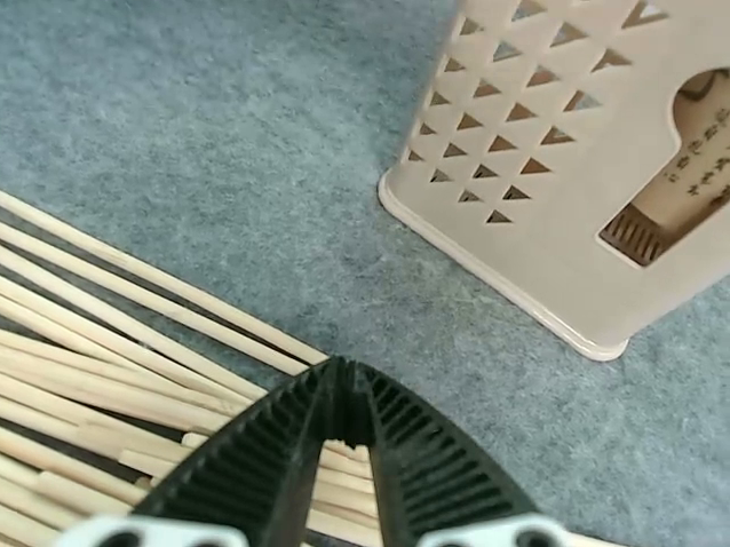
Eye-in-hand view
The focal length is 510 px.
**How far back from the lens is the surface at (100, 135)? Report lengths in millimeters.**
It's about 232mm away.

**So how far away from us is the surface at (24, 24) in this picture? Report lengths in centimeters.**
25.9cm or so.

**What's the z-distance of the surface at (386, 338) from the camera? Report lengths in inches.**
Its depth is about 8.4in.

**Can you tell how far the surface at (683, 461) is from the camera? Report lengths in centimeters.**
Looks like 21.8cm.

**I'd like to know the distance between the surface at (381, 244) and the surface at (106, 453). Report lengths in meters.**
Just about 0.138m.

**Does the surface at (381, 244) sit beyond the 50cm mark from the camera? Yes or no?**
No

